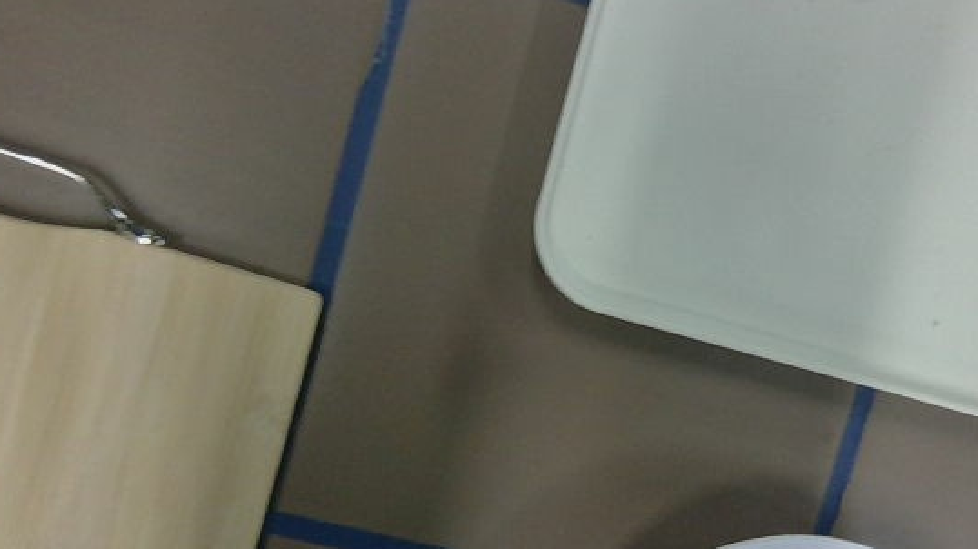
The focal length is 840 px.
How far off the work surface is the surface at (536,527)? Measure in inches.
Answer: 0.0
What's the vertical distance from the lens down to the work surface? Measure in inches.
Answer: 14.6
